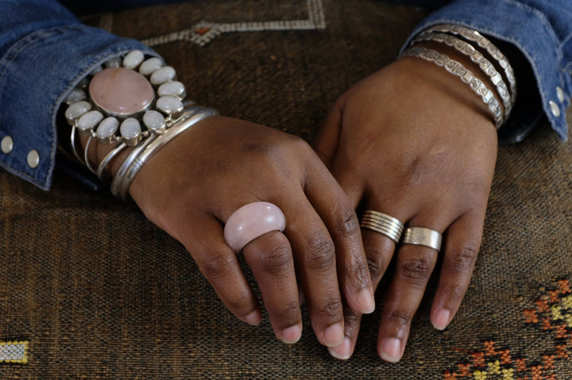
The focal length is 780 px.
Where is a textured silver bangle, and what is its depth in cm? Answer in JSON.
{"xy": [474, 59], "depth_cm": 43.8}
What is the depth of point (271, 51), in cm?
49.4
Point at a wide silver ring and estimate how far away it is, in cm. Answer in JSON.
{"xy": [382, 224], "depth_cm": 40.3}
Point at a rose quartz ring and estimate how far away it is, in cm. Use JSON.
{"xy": [253, 224], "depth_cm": 35.7}
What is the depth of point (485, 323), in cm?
39.8
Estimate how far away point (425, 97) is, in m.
0.436
